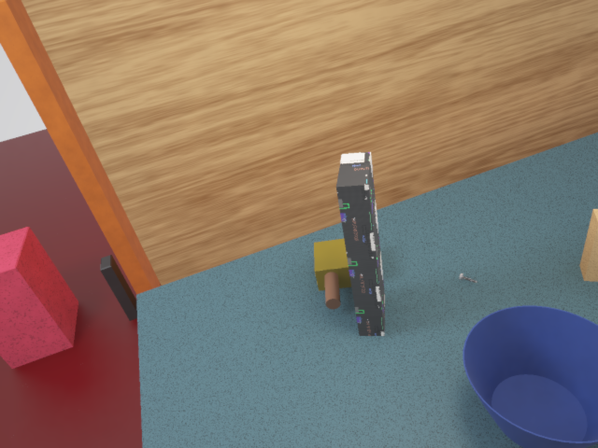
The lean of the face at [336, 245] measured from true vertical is 90 deg.
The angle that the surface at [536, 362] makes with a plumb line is 22 deg.
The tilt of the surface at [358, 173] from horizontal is 0 deg.
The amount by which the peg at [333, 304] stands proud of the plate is 6 centimeters.
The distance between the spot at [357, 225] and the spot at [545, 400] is 29 centimeters.
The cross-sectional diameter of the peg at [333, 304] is 2 centimeters.
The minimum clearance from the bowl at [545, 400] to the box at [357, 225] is 12 centimeters.
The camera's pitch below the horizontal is 35 deg.
